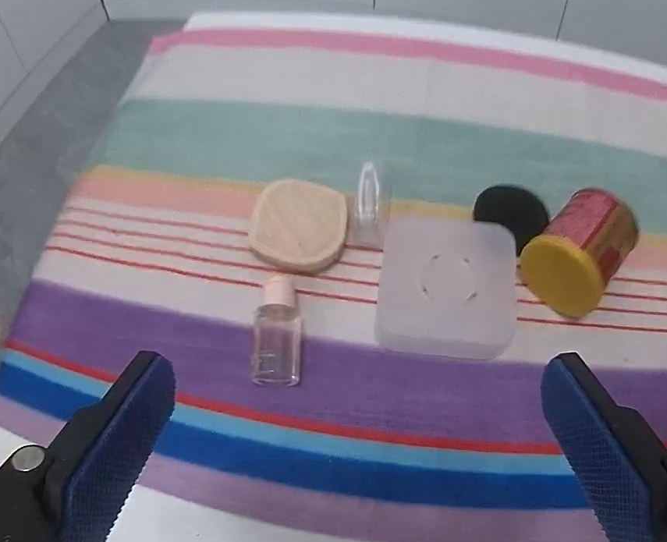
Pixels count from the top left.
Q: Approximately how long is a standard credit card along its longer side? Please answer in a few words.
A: About 8.6 centimetres
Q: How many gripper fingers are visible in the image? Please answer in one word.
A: Two
Q: whats closer to the camera the striped cloth at (438, 89) or the black round disc at (508, 210)
Answer in JSON.
A: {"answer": "black round disc"}
Q: Could you work out the distance between point (413, 366) and the frosted square box at (445, 288)? Measure in inches. Answer in JSON.
A: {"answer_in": 1.9}
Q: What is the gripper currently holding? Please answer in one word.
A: Nothing
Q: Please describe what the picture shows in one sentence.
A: Several small items, including a clear bottle, a wooden piece, a translucent square case and a cylindrical container, lie on a striped cloth in front of an open gripper.
